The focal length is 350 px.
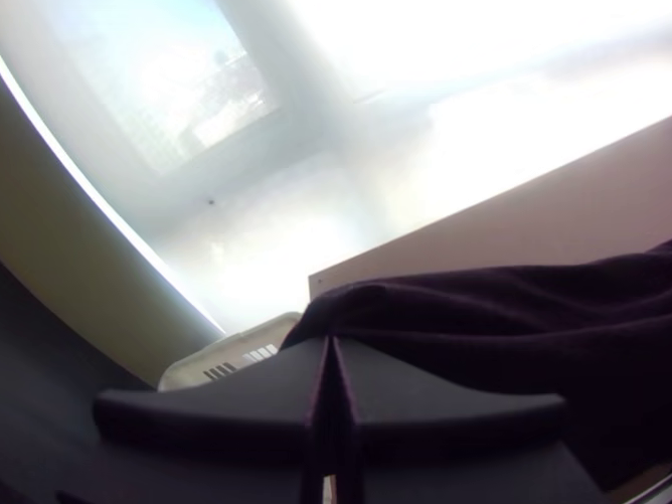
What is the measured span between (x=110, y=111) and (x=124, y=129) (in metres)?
0.06

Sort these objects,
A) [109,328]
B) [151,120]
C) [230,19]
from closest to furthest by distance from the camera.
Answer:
[230,19]
[151,120]
[109,328]

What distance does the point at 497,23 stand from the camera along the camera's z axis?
1.699 ft

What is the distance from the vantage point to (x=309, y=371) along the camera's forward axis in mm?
68

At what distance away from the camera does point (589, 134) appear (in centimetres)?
66.2

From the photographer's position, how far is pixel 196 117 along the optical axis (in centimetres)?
62.0

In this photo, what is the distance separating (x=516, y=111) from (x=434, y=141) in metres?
0.20

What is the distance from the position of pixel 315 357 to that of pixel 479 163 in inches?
29.37

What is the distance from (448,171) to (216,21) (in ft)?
1.86

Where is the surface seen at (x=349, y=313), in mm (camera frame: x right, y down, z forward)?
(5, 22, 122)

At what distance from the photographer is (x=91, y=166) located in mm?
657

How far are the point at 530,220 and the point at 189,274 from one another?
2.660 ft

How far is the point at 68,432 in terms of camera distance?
2.682ft

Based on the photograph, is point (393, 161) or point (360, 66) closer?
point (360, 66)

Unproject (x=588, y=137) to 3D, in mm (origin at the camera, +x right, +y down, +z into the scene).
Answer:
(632, -287, 666)

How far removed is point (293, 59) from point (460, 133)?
369 mm

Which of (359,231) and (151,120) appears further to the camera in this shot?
(359,231)

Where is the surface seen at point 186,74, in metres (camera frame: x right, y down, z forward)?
(-0.287, -0.343, 0.564)

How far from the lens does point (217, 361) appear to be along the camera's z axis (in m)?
0.66

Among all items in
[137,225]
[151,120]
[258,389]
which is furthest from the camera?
[137,225]

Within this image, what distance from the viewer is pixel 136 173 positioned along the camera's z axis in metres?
0.68

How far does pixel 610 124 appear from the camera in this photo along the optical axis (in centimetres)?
64.0

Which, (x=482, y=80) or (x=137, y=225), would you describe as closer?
(x=482, y=80)
